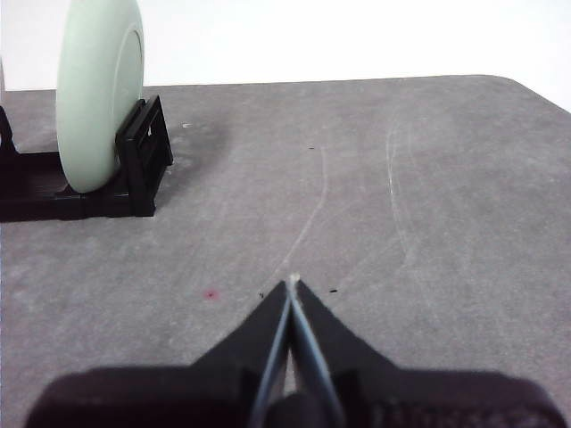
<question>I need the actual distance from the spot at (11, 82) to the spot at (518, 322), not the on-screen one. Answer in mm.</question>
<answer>835 mm</answer>
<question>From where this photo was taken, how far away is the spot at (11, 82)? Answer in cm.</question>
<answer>I'd estimate 71 cm.</answer>
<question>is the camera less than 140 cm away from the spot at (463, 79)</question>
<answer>Yes</answer>
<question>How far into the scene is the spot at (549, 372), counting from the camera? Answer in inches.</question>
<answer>The spot at (549, 372) sits about 9 in away.</answer>
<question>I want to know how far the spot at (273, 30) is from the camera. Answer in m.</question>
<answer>Somewhere near 0.69 m.</answer>
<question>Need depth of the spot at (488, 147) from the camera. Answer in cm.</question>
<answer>That's 49 cm.</answer>
